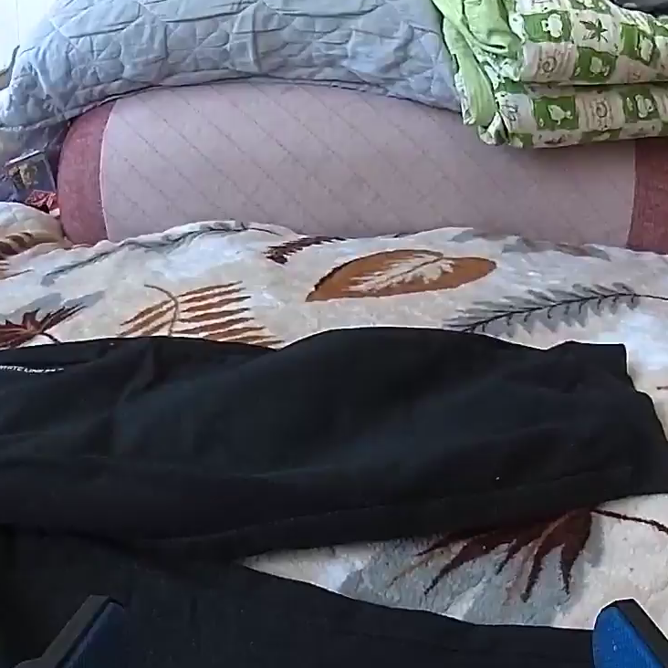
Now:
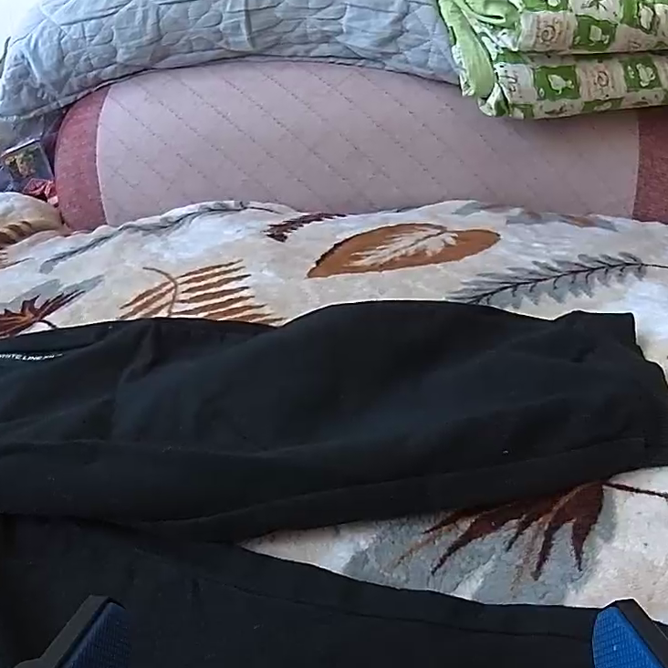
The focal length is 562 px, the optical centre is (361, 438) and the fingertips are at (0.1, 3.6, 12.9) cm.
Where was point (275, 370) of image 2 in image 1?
[272, 393]
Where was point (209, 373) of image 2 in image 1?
[208, 394]
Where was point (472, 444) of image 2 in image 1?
[460, 467]
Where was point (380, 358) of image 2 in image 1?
[374, 383]
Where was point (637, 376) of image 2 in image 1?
[626, 406]
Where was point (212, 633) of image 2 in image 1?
[205, 649]
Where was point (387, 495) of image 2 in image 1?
[380, 518]
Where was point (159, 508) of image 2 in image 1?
[152, 523]
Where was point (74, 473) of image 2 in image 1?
[75, 488]
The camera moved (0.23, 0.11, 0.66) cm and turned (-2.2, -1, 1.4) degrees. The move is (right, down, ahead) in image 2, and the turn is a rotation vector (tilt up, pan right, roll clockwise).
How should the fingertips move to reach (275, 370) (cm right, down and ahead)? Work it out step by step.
Match in image 1: (272, 393)
Lens distortion: small
Corrected for the turn = (272, 393) rotated by (2.2, 1, -1.4) degrees = (280, 373)
Parallax in x = 280 − 275 = 5 px, too small to triangulate
Depth by eye ≈ 26.4 cm
Right of the camera = (x − centre x) × depth / focal length = (275 − 361) × 26.4 / 562 = -4.0 cm
Down from the camera = (y − centre y) × depth / focal length = (370 − 438) × 26.4 / 562 = -3.2 cm
From the fingertips = (right, down, depth) − fingertips = (-4.0, -3.2, 26.4) − (0.1, 3.6, 12.9) = (-4.1, -6.8, 13.5) cm
Between the fingers? no
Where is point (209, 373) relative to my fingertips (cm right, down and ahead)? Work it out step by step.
Match in image 1: (208, 394)
Lens distortion: small
Corrected for the turn = (208, 394) rotated by (2.2, 1, -1.4) degrees = (217, 376)
Parallax in x = 217 − 209 = 8 px, too small to triangulate
Depth by eye ≈ 26.5 cm
Right of the camera ≈ -7.4 cm
Down from the camera ≈ -3.1 cm
From the fingertips = (right, down, depth) − fingertips = (-7.4, -3.1, 26.5) − (0.1, 3.6, 12.9) = (-7.5, -6.7, 13.6) cm
Between the fingers? no
